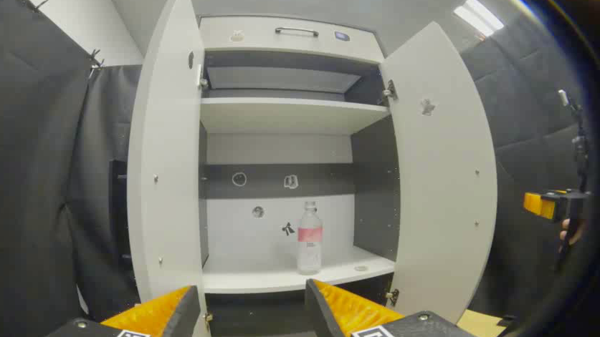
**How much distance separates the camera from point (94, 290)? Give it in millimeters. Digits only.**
343

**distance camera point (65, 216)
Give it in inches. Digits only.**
13.9

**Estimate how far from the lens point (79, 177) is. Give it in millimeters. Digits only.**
407

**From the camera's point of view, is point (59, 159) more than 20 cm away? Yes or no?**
yes

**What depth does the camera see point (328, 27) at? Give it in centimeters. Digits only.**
46.4

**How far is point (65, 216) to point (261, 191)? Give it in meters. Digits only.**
0.560

